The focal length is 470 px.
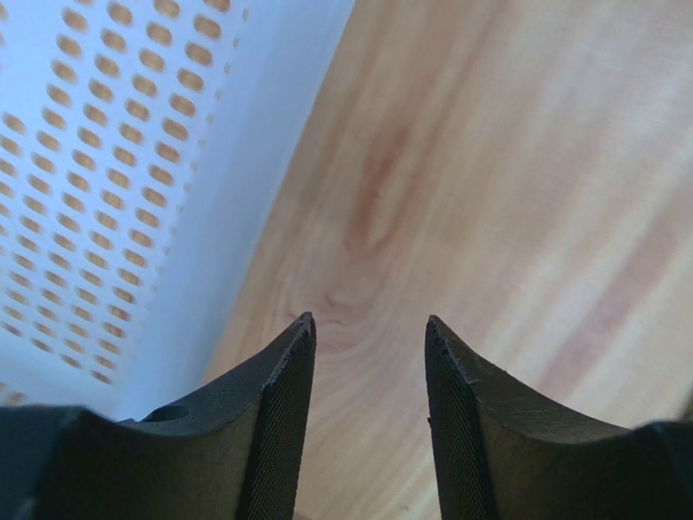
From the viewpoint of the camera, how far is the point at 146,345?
0.721ft

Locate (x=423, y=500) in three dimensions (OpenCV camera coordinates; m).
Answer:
(0.036, 0.111, 0.212)

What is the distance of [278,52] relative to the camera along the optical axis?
167 millimetres

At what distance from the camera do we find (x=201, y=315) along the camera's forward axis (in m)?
0.21

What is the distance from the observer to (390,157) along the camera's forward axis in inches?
6.67

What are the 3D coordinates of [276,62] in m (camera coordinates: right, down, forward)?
(-0.025, -0.070, 0.168)

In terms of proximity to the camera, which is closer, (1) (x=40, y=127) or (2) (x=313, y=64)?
(2) (x=313, y=64)

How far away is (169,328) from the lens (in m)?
0.21

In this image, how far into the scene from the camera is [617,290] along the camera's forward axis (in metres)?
0.17

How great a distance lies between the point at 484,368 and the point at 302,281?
0.11m

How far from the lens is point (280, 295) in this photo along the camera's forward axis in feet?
0.64

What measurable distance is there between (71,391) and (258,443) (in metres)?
0.21

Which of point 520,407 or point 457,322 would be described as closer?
point 520,407

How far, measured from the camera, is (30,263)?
0.722 feet

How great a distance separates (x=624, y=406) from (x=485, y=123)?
0.404 ft

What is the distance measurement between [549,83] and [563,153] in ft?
0.08

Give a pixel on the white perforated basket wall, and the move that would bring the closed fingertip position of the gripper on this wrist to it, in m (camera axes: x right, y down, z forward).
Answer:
[66,162], offset (-0.124, -0.061, 0.051)

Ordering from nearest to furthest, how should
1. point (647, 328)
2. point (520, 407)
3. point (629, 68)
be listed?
point (520, 407)
point (629, 68)
point (647, 328)
